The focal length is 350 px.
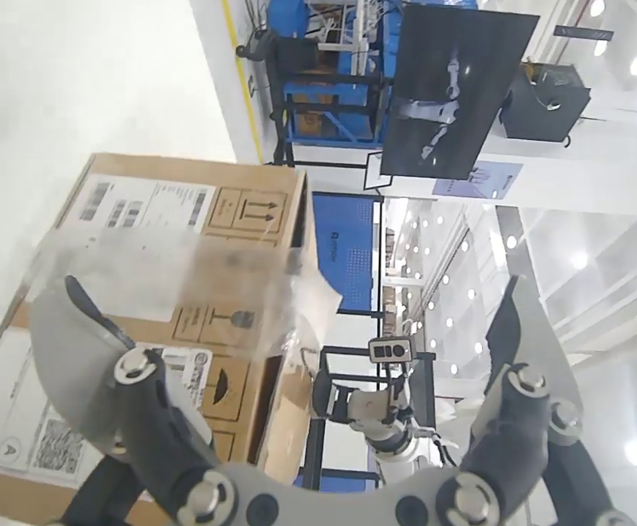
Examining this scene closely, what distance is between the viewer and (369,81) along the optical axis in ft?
8.545

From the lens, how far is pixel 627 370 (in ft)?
15.102

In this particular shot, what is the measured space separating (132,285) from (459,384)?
256.62 inches

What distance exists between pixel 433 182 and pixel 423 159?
0.808 m

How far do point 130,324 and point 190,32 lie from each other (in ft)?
1.130

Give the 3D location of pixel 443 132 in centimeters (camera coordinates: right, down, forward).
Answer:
(101.9, -106.9, 280.3)

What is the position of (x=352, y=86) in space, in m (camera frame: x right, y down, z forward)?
(0.282, -1.481, 2.912)

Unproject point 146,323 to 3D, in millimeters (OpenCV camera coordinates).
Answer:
(-100, 35, 207)

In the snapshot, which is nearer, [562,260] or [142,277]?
[142,277]

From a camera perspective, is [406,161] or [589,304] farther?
[589,304]

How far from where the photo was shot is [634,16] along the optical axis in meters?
4.302

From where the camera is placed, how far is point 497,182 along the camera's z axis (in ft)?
12.504

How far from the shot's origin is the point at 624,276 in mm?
4638

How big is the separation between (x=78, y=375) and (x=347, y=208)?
4.248 m

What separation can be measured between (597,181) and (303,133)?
10.758 feet

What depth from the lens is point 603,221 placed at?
462.2 cm

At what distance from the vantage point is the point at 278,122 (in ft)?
9.903

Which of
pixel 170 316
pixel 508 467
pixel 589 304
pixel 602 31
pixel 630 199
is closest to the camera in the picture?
pixel 508 467

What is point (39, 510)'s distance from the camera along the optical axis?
16.5 centimetres

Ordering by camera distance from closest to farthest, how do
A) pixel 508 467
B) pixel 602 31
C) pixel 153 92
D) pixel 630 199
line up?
pixel 508 467, pixel 153 92, pixel 602 31, pixel 630 199

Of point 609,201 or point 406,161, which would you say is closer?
point 406,161

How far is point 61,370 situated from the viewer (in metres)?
0.085

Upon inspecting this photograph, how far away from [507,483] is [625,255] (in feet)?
20.730
